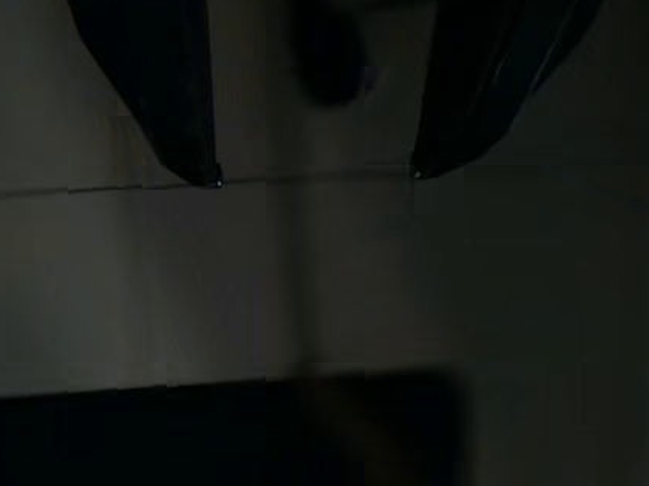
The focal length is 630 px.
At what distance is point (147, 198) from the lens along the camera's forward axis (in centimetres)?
68.7

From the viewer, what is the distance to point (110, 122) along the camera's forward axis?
2.271ft

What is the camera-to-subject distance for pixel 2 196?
68.2cm

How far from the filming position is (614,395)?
88.2 cm

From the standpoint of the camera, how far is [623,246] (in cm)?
89.1

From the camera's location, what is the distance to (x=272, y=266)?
69.9cm

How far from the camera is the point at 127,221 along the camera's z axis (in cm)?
68.3

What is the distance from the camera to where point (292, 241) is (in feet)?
2.312

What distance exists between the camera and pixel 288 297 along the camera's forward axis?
2.300 feet
